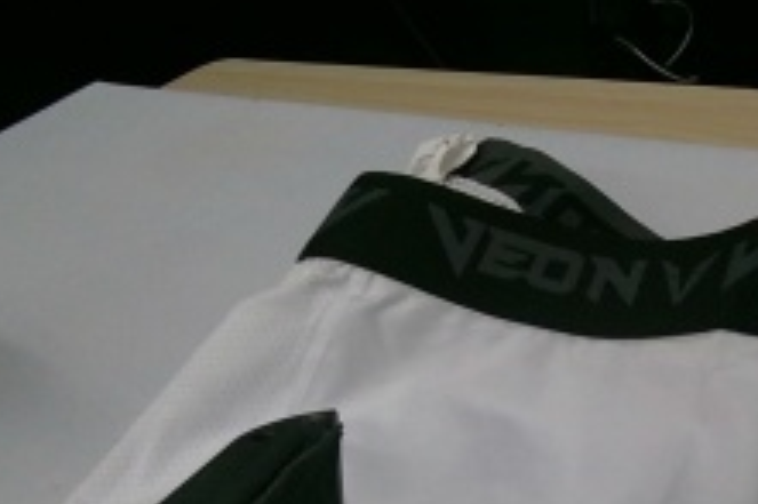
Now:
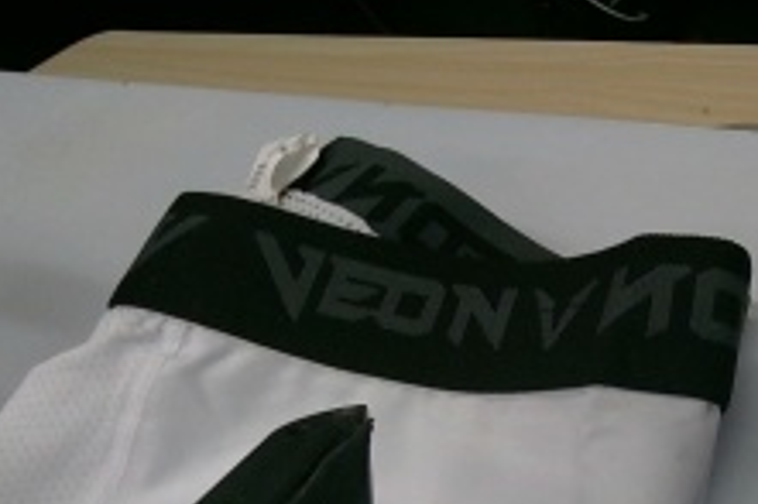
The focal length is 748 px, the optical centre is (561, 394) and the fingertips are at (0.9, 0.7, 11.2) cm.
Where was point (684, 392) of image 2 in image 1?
out of view
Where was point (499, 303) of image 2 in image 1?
[630, 271]
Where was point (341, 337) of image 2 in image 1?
[497, 291]
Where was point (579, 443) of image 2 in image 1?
[703, 377]
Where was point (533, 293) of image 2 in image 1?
[661, 263]
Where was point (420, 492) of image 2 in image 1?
[562, 415]
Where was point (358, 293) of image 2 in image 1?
[512, 257]
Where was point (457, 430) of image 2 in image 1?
[595, 369]
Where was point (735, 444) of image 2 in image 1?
out of view
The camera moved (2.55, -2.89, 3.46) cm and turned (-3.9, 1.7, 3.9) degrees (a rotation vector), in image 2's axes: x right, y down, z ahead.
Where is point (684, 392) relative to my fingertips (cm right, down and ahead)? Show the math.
Match in image 1: out of view, so can't triangulate
Depth: about 14.7 cm
Right of the camera = (x - centre x) * depth / focal length = (684 - 561) * 14.7 / 748 = 2.4 cm
Down from the camera = (y - centre y) * depth / focal length = (392 - 394) * 14.7 / 748 = 0.0 cm
From the fingertips = (right, down, depth) - fingertips = (2.4, 0.0, 14.7) - (0.9, 0.7, 11.2) = (1.5, -0.7, 3.5) cm
Between the fingers? no
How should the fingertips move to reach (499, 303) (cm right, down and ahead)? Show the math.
Match in image 1: (630, 271)
Lens distortion: small
Corrected for the turn = (630, 271) rotated by (3.9, -1.7, -3.9) degrees = (598, 215)
Shift in x = 598 - 499 = 99 px
Pixels from centre = 598 - 561 = 37 px
Depth = (focal length * move right - pixels from centre * move ahead) / shift = (748 * 2.55 - 37 * 3.46) / 99 = (1907.4 - 128.02) / 99 = 1779.38 / 99 = 18.0 cm
Right of the camera = (x - centre x) * depth / focal length = (499 - 561) * 18.0 / 748 = -1.5 cm
Down from the camera = (y - centre y) * depth / focal length = (303 - 394) * 18.0 / 748 = -2.2 cm
From the fingertips = (right, down, depth) - fingertips = (-1.5, -2.2, 18.0) - (0.9, 0.7, 11.2) = (-2.4, -2.9, 6.8) cm
Between the fingers? no
